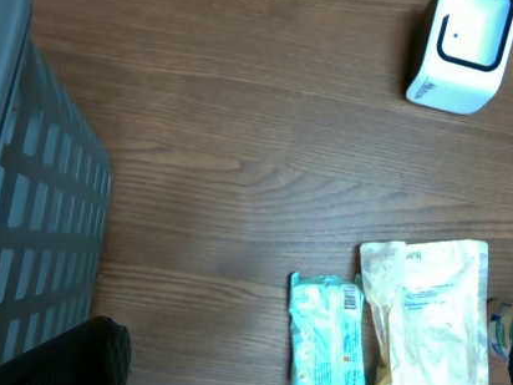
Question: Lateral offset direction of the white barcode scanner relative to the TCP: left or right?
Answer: right

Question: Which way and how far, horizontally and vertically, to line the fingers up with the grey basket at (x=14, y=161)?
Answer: left by 0.138 m, up by 0.007 m

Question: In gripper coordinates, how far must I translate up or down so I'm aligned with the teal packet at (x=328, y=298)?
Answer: down by 0.194 m

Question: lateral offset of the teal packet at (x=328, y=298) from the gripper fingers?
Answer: right by 0.011 m

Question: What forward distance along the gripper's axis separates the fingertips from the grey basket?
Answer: roughly 0.101 m

